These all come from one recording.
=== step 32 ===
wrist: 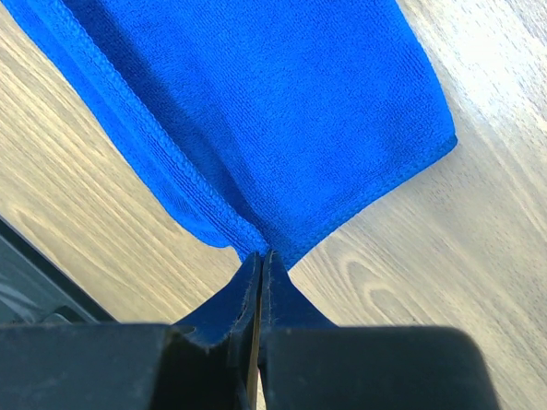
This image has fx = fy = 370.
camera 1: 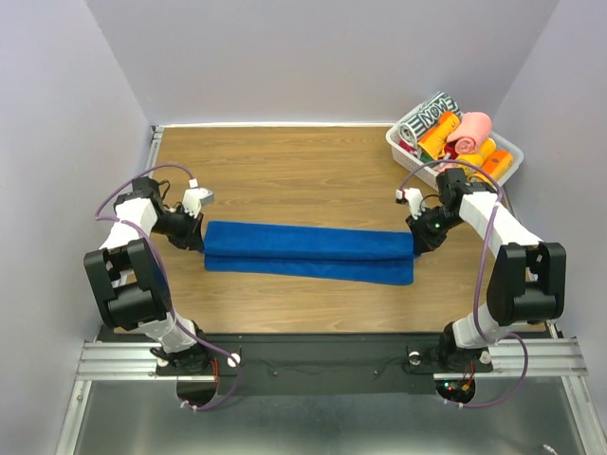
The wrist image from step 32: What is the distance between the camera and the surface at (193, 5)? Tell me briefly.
About 0.153 metres from the camera.

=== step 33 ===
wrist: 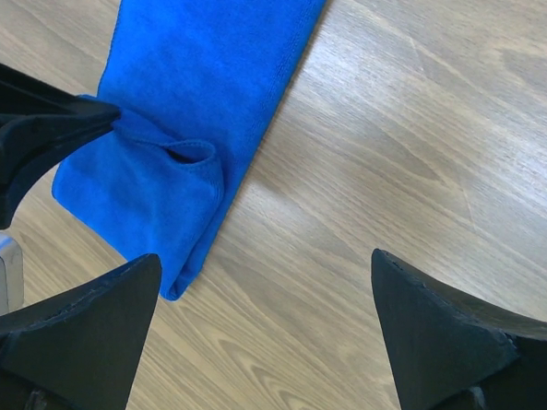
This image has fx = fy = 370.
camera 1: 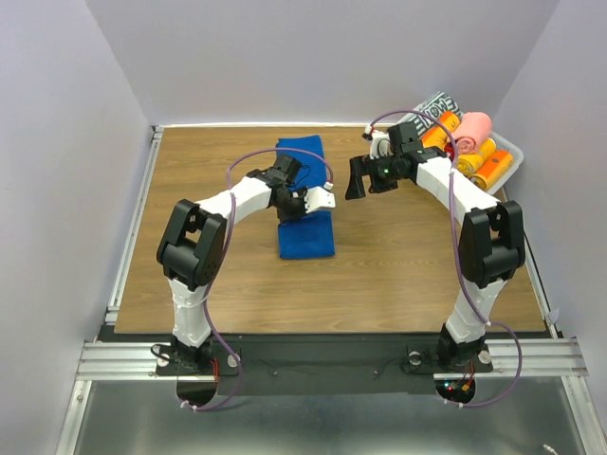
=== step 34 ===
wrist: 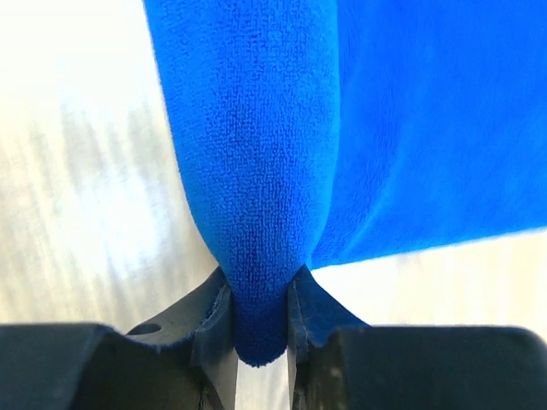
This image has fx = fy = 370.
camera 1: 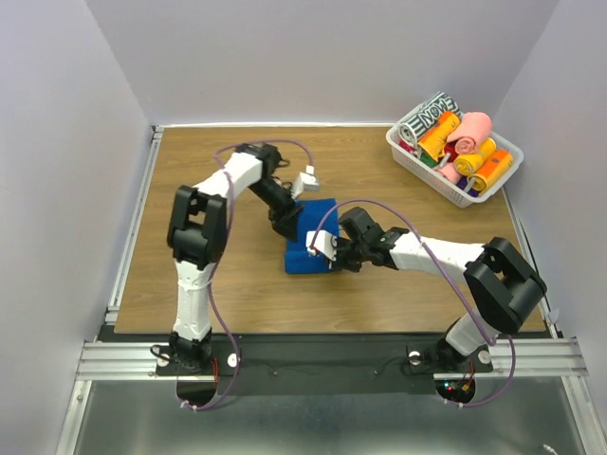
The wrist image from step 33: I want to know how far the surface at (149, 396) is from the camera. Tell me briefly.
Looks like 0.362 metres.

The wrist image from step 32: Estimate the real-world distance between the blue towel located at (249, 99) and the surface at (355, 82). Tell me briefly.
Roughly 0.047 metres.

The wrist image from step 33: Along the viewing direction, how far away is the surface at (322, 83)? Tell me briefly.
Looks like 0.233 metres.

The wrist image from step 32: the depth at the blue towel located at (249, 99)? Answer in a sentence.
It's roughly 0.162 metres from the lens.

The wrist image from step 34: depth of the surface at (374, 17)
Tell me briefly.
Close to 0.145 metres.

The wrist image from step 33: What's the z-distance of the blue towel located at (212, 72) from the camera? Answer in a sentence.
I'd say 0.257 metres.

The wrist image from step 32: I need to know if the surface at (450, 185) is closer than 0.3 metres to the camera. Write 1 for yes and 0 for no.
1

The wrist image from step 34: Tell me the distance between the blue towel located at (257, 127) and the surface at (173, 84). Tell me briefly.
~0.029 metres

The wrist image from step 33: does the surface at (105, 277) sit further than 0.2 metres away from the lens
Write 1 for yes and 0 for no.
0

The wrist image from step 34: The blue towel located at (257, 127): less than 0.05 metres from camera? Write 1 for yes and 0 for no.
0

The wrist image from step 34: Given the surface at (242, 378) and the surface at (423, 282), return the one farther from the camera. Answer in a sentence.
The farther one is the surface at (423, 282).

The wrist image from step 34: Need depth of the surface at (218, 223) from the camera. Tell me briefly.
Roughly 0.109 metres from the viewpoint.

